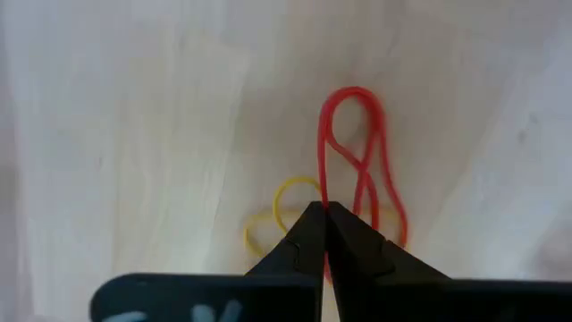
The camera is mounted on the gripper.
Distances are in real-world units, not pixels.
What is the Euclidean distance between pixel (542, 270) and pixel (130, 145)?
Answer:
7.6 in
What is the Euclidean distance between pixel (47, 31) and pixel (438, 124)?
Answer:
6.0 in
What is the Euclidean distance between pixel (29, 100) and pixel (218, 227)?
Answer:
3.8 in
